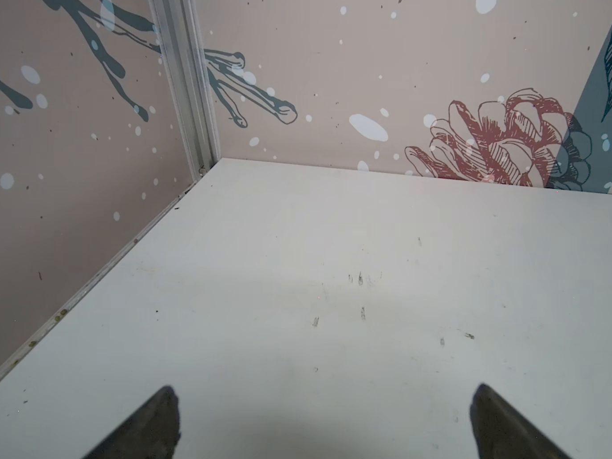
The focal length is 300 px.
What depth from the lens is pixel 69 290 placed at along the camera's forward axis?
33.0 cm

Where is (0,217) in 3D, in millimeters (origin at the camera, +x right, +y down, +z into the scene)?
(-254, -9, 264)

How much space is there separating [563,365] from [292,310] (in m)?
0.206

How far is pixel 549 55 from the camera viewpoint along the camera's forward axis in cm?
36.7

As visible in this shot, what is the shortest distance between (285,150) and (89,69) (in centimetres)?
26.5

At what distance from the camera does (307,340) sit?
231mm

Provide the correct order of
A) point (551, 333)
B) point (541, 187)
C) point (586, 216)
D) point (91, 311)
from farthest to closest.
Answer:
point (541, 187)
point (586, 216)
point (91, 311)
point (551, 333)

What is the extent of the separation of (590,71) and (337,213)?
0.373 metres

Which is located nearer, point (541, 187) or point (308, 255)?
point (308, 255)

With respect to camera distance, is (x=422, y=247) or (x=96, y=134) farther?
(x=96, y=134)

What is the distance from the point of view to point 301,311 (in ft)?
0.826

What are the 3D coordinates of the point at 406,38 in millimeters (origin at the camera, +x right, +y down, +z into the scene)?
(136, -239, 390)

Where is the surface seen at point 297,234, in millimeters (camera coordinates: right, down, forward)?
(-9, 5, 332)

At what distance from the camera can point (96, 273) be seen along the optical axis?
0.361m

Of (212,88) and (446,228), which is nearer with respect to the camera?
(446,228)

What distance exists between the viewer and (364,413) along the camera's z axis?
188mm

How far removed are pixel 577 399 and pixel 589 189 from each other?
0.385 m

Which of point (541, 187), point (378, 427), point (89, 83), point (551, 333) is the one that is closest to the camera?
point (378, 427)

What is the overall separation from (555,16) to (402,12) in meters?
0.184

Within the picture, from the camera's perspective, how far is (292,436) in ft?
0.594

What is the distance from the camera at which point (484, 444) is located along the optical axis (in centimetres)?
8.4

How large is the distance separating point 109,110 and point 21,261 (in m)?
0.173

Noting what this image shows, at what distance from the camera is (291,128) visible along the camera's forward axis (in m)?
0.482
